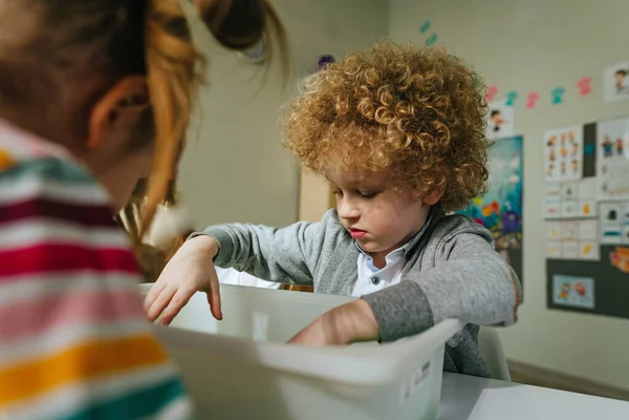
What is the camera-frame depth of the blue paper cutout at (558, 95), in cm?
165.9
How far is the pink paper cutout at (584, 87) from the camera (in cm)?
158.9
